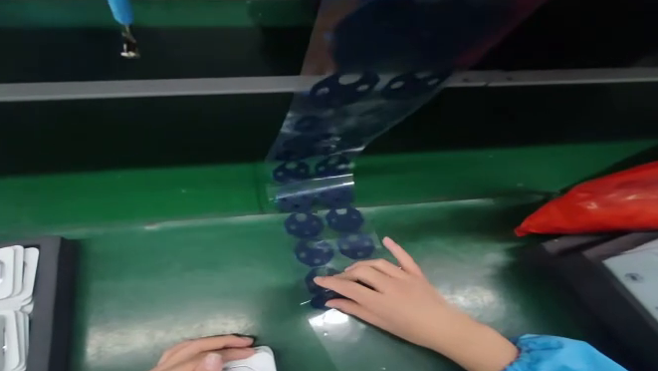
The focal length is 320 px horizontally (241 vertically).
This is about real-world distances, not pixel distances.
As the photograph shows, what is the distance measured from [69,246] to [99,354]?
16.0cm

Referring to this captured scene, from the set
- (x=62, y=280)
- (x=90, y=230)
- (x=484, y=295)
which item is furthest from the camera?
(x=484, y=295)

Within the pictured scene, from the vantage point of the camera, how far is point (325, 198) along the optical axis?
0.44m

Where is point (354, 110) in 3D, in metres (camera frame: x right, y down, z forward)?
(0.018, -0.077, 0.280)

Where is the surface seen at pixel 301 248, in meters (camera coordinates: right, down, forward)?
(-0.035, 0.104, 0.387)

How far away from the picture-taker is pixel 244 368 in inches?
10.01

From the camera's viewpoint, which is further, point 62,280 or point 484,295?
point 484,295

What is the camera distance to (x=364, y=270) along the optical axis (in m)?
0.33

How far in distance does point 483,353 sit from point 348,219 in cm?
23.7

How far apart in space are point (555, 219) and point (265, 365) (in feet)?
1.32

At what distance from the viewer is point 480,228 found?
466 mm

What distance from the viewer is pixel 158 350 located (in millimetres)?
281

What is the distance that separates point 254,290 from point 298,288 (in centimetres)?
5.2

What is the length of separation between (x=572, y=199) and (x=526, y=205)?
143mm

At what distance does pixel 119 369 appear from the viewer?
26.2 cm

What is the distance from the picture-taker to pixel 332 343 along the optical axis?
318 mm

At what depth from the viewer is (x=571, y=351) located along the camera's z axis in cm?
28.1

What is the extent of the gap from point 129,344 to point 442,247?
409 millimetres

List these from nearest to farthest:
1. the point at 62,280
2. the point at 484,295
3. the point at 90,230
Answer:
the point at 62,280
the point at 90,230
the point at 484,295

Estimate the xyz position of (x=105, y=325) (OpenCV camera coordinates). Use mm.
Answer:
(-242, 196, 285)

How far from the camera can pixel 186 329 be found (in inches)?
11.79
